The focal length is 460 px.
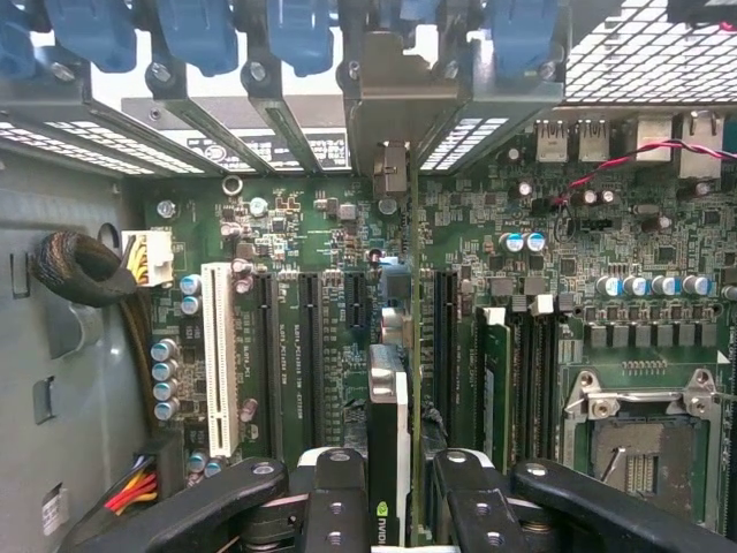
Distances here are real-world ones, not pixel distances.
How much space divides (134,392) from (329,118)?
0.501ft

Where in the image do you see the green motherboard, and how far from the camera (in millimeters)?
(312, 230), 206 millimeters

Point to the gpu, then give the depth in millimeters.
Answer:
(390, 442), 127 millimeters

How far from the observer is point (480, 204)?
206 mm

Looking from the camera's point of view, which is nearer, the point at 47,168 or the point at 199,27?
the point at 199,27

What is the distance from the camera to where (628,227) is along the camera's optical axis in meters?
0.21

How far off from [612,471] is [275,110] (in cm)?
21.8

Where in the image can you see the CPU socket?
(633, 442)

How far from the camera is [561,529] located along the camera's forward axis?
0.09 metres

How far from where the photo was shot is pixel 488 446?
0.667 feet

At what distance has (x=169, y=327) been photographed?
208mm

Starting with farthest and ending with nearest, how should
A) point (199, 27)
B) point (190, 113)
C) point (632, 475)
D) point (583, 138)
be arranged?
point (632, 475), point (583, 138), point (190, 113), point (199, 27)

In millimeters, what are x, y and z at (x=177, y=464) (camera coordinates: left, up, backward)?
(85, -82, -202)

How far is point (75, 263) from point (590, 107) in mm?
191

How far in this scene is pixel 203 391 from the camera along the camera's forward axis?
0.21 meters

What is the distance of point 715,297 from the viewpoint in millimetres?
210

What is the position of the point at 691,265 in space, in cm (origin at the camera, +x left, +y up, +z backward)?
(-15.1, 0.8, -20.9)

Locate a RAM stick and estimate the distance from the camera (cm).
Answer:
(495, 386), 19.1 cm

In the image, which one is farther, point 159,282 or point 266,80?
point 159,282

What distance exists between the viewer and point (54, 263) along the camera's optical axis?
0.467 ft

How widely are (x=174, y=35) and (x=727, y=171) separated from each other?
0.23 m
